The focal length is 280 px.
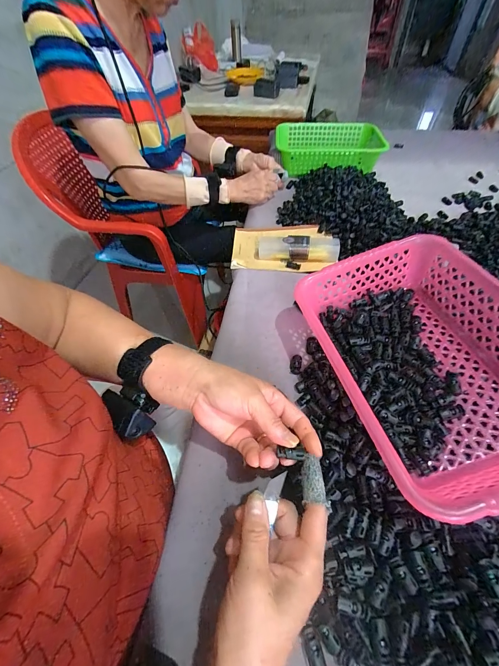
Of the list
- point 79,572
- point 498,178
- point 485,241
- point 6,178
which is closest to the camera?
point 79,572

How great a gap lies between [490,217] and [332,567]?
0.77 m

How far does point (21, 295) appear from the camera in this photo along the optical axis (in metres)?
0.27

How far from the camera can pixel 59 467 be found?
7.15 inches

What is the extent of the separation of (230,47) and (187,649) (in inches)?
113.08

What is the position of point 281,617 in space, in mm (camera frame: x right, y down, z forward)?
(22, 191, 189)

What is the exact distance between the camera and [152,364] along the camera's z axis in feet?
0.97

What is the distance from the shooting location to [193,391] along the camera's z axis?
285 millimetres

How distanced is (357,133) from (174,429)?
98.3 cm

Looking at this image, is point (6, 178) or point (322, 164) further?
point (6, 178)

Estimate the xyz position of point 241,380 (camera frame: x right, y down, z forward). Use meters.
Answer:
(-0.008, 0.048, 0.287)

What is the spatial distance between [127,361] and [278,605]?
24.1 cm

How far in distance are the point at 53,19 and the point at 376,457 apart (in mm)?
804

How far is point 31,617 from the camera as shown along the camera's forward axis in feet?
0.50

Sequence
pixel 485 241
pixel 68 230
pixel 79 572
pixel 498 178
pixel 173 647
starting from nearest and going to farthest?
pixel 79 572, pixel 173 647, pixel 485 241, pixel 498 178, pixel 68 230

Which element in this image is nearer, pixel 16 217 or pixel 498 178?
pixel 498 178

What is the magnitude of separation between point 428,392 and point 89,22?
0.81 m

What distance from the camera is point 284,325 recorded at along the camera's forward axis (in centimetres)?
45.4

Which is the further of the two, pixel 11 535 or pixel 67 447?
pixel 67 447

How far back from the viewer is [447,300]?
1.300ft

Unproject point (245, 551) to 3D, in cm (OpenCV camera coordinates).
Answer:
(-0.3, 16.1, 20.8)

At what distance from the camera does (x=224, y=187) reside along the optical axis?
2.221 ft

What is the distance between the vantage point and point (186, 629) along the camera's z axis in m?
0.24
